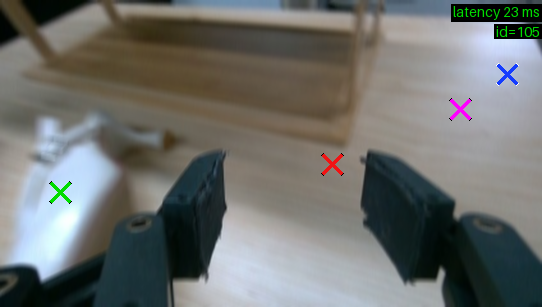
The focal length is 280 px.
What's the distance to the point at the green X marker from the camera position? 170 mm.
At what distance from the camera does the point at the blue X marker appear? 284 mm.
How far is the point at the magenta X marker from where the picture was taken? 256 mm.
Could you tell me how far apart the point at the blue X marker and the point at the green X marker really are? 406 mm.
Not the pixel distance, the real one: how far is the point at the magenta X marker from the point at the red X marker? 138 mm.
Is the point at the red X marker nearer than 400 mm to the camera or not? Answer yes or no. Yes.
